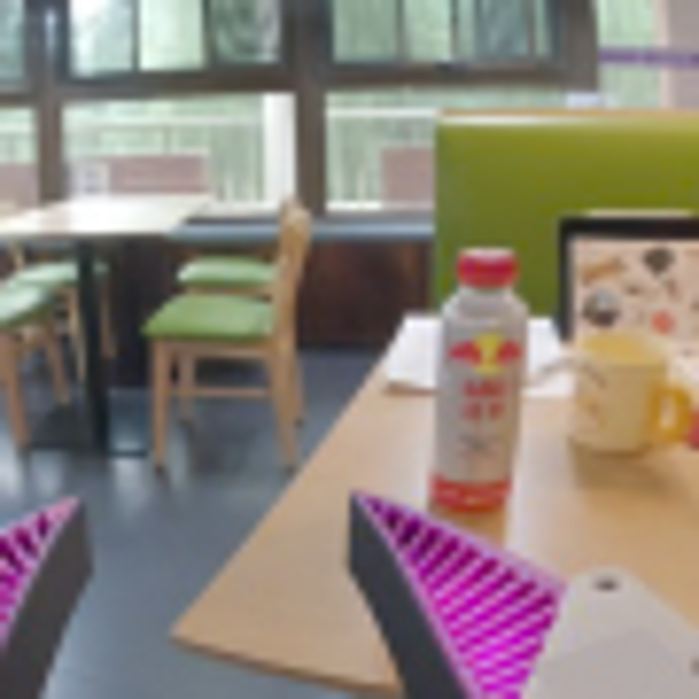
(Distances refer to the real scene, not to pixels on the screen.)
The Euclidean distance from the spot at (648, 104) to the spot at (27, 392) measures 3.2 metres.
distance from the spot at (345, 73) to the spot at (159, 423) is roughly 1.9 metres
The spot at (159, 423) appears at a camera distance of 2.2 metres.
From the viewpoint of this photo, the spot at (648, 104) is 3.0 metres away.
Comparing the spot at (174, 205) and the spot at (89, 221), the more distant object is the spot at (174, 205).
The distance from the camera to the spot at (353, 151) is 3.2 metres.
The camera is separated from the spot at (27, 392) by 2.7 metres.
As far as I can tell, the spot at (345, 73) is 3.1 metres from the camera.
